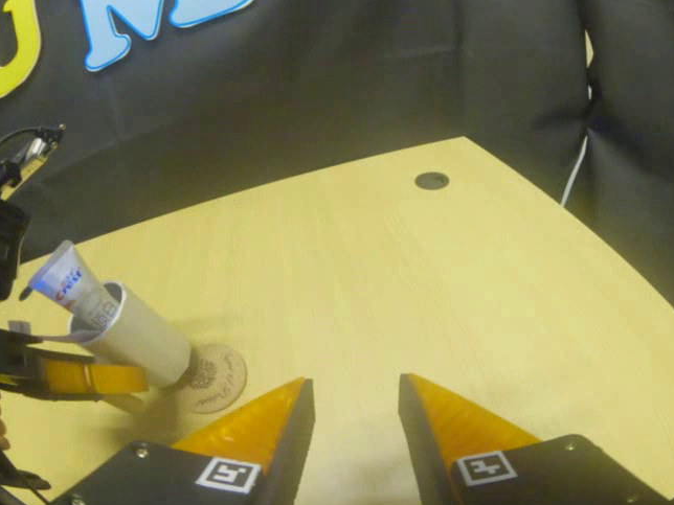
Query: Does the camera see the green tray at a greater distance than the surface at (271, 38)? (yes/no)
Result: The camera can't see the green tray from here.
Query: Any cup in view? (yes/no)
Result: yes
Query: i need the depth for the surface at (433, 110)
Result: 54.3 cm
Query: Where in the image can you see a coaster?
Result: (215, 380)
